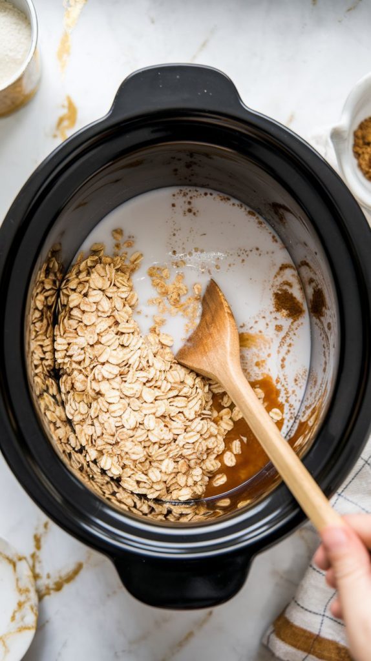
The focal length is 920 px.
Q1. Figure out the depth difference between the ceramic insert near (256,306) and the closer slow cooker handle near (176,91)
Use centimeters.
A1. 10.4

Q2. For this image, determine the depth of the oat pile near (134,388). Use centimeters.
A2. 70.3

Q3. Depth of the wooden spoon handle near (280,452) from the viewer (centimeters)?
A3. 61.2

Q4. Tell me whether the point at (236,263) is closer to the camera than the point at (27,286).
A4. no

